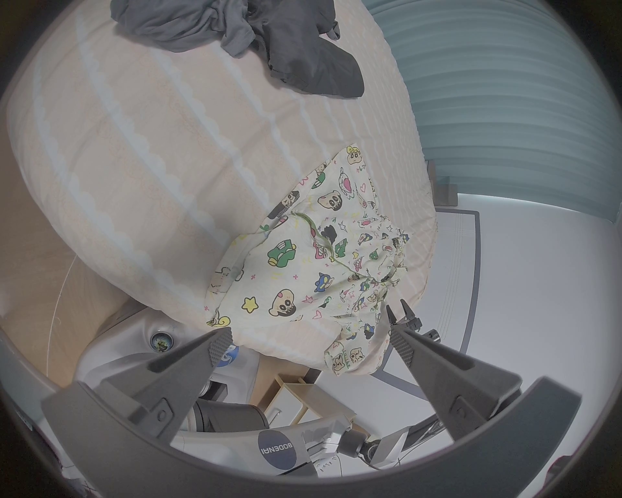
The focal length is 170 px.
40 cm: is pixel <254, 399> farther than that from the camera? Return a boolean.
true
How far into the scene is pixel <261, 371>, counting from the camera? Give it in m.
It's 0.765 m away.
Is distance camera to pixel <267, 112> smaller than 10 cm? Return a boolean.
false
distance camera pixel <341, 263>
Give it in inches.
Its depth is about 13.8 in.
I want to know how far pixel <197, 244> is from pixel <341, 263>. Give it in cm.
Roughly 26.8 cm.
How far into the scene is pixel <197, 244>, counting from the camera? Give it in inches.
Looks like 6.5 in.
